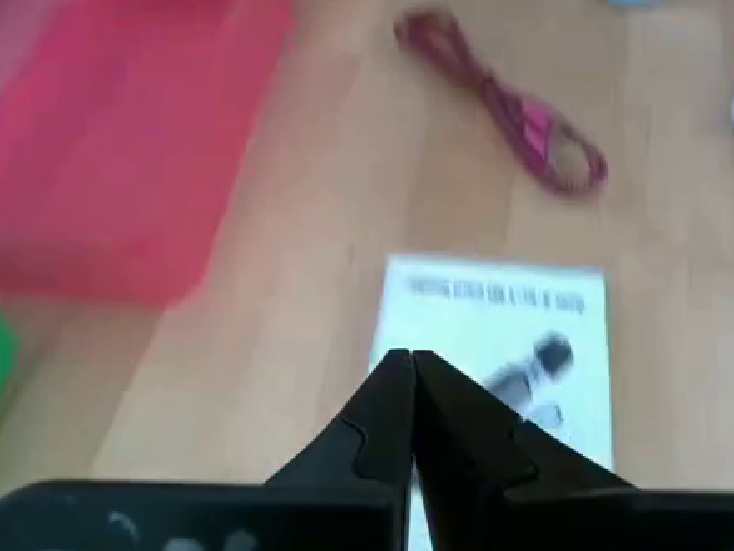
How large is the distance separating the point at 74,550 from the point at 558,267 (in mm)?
222

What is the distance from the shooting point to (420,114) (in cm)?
28.4

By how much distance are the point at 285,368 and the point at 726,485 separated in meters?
0.16

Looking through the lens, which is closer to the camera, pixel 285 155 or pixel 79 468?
pixel 79 468

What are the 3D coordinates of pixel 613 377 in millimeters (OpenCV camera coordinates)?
(93, 39, 207)

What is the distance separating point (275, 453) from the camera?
0.658 feet

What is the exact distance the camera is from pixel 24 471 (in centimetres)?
20.2

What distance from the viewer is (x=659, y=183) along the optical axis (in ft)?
0.82

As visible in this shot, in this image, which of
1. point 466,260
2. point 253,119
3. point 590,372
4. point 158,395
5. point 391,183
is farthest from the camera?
point 253,119

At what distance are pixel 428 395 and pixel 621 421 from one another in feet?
0.47

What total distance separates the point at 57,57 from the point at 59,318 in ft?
0.63

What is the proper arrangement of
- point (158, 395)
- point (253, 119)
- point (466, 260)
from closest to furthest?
point (158, 395) < point (466, 260) < point (253, 119)

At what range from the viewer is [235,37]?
9.08 inches

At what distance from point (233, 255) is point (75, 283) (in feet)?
0.22

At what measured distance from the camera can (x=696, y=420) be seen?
19.6 cm

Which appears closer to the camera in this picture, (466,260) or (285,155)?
(466,260)

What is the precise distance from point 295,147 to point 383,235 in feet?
0.24

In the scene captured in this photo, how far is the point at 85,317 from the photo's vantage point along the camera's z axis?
0.773ft

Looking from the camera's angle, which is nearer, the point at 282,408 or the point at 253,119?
the point at 282,408

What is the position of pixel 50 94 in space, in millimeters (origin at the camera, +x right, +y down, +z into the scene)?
(-189, -108, 314)

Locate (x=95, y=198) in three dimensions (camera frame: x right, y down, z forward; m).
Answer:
(-0.139, -0.039, 0.271)

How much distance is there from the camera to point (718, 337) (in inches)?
8.34

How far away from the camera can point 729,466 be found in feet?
0.62
